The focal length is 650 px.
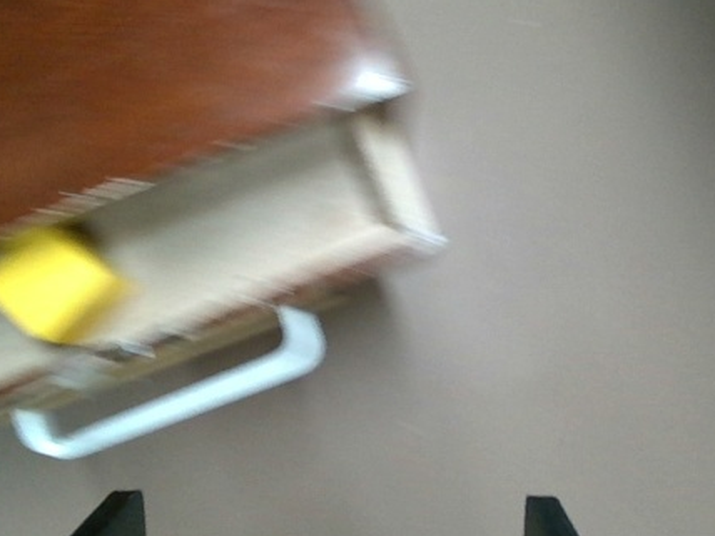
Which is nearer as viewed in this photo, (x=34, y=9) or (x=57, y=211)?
(x=57, y=211)

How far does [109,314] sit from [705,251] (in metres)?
0.458

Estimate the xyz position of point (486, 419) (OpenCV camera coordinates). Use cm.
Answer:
(10.2, 12.0, 50.5)

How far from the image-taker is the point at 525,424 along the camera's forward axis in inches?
19.82

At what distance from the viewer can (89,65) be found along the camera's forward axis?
1.101 feet

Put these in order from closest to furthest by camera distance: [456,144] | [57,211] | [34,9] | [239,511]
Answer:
[57,211]
[34,9]
[239,511]
[456,144]

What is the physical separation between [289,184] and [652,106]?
334 mm

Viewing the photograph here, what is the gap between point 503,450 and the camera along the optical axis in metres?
0.501

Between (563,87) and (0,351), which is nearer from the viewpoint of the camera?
(0,351)

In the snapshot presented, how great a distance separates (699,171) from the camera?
0.532 meters

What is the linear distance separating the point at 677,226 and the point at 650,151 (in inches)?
2.66

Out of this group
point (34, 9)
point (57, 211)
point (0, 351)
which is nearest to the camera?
point (57, 211)

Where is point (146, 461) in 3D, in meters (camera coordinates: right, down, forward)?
(-0.165, 0.152, 0.509)

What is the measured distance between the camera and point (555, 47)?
556 millimetres

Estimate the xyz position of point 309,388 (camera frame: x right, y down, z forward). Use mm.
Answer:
(-37, 96, 515)

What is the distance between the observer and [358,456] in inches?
19.86

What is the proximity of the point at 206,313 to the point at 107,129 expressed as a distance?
0.105 metres

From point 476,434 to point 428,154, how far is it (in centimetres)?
23.3

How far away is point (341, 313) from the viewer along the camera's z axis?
1.719 feet

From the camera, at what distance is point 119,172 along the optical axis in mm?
325

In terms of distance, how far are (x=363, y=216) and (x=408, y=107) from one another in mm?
183

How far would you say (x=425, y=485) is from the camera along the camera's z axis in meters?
0.499

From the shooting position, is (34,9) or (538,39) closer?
(34,9)
